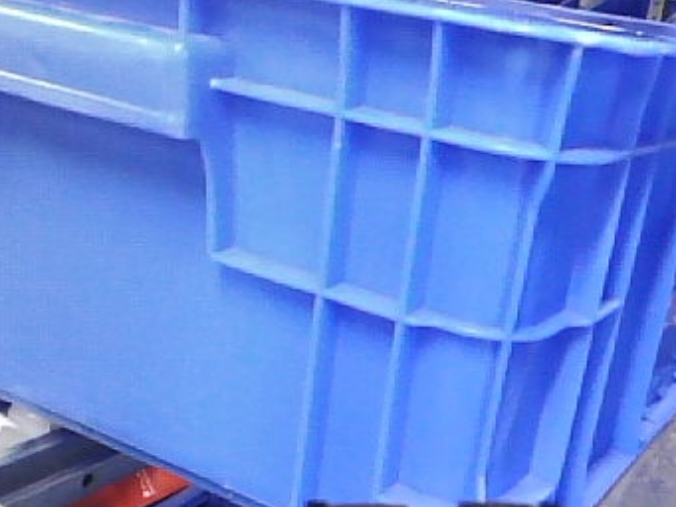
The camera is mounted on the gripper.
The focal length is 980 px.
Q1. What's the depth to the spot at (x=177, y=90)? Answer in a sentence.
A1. Looking through the camera, the spot at (x=177, y=90) is about 0.270 m away.

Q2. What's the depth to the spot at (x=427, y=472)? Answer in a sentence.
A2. Looking through the camera, the spot at (x=427, y=472) is about 0.271 m away.

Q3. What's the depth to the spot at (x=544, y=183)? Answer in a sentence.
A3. Looking through the camera, the spot at (x=544, y=183) is about 0.238 m away.

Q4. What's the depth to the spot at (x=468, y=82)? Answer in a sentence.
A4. Looking through the camera, the spot at (x=468, y=82) is about 0.239 m away.

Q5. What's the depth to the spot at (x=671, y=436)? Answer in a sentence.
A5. Looking through the camera, the spot at (x=671, y=436) is about 0.377 m away.

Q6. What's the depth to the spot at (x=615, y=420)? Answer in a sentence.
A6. Looking through the camera, the spot at (x=615, y=420) is about 0.359 m away.

